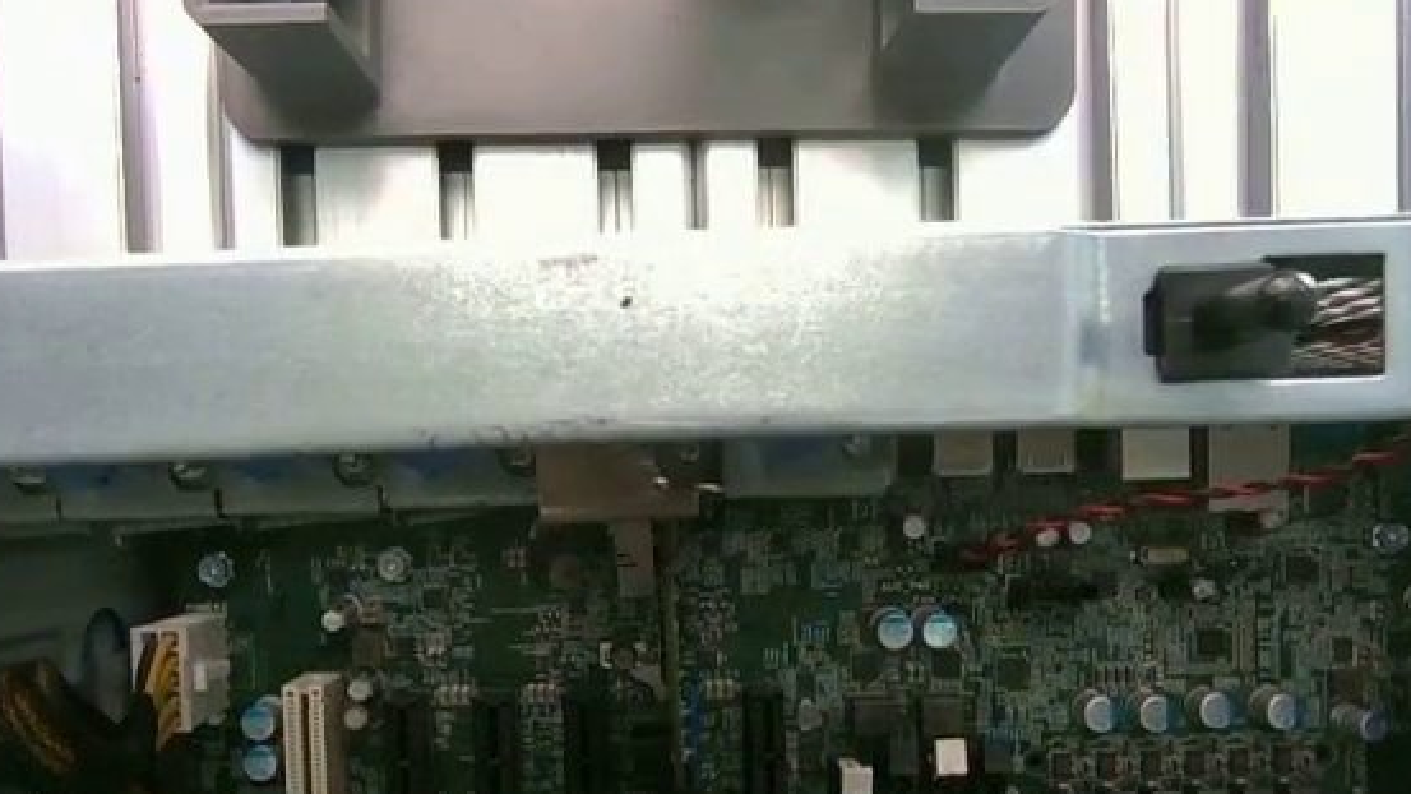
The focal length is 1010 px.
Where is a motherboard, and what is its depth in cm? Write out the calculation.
Pixel: (1103, 723)
Edges: (189, 765), (1390, 741)
Size in pixels = sqrt((1390 - 189)**2 + (765 - 741)**2) = 1201 px
True size ~ 27.7 cm
Distance from the camera = focal length * true size / size in pixels = 1010 * 27.7 / 1201 = 23.3 cm
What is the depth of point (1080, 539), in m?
0.217
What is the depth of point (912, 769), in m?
0.212
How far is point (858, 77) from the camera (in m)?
0.243
